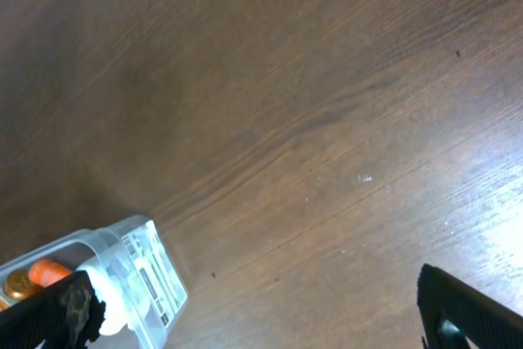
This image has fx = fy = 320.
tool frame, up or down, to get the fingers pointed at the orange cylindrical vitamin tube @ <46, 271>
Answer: Down
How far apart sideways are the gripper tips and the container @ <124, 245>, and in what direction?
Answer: 4.1 inches to the left
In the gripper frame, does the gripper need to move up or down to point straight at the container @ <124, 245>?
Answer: Down
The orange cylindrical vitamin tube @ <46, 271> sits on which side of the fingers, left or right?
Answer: Left
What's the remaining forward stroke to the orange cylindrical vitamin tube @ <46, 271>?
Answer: 7.7 inches
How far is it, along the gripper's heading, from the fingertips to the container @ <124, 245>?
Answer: 6.0 inches
